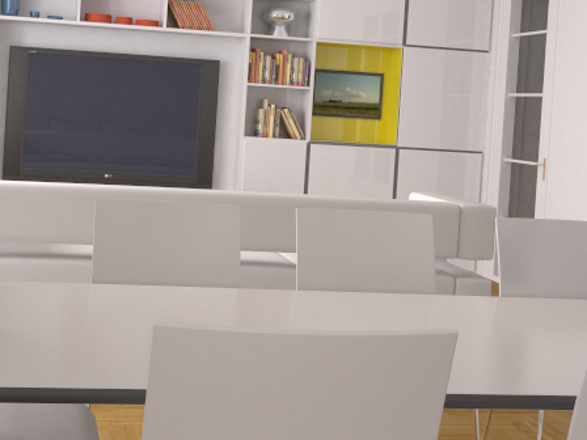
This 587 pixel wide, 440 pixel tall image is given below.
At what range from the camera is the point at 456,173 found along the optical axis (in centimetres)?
957

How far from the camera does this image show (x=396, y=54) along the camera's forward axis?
9.53 m

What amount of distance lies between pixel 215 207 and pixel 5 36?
571cm

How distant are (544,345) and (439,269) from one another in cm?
305

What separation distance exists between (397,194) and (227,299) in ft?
20.9

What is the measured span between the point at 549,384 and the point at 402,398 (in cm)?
69

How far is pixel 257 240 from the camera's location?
17.6ft

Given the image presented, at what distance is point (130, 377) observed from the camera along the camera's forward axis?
7.32 feet

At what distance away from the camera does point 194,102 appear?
926 centimetres

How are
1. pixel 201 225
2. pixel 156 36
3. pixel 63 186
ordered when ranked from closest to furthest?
pixel 201 225
pixel 63 186
pixel 156 36

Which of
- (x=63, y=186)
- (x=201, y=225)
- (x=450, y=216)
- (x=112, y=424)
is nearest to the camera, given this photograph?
(x=201, y=225)

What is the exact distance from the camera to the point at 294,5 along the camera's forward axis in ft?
31.0

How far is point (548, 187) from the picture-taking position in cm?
841

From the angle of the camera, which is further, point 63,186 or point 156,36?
point 156,36

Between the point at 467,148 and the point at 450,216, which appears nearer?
the point at 450,216

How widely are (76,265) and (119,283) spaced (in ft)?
5.16

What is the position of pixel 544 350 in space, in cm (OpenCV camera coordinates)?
(59, 30, 279)

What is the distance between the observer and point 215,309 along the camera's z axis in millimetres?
3028

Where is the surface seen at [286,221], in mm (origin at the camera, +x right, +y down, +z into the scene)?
(-34, 7, 5379)

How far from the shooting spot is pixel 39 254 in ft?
17.3

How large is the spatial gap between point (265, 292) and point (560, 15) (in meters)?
5.58

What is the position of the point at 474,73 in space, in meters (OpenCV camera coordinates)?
(1.49, -1.20, 9.52)
